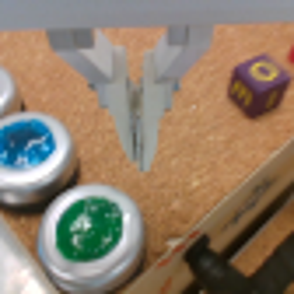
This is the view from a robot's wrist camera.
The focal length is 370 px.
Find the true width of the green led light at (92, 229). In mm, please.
About 38 mm across.

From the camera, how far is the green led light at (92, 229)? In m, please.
The camera is 0.23 m from the green led light at (92, 229).

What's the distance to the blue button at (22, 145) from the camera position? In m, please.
0.26 m.

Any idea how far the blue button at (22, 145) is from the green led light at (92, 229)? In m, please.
They're about 0.08 m apart.

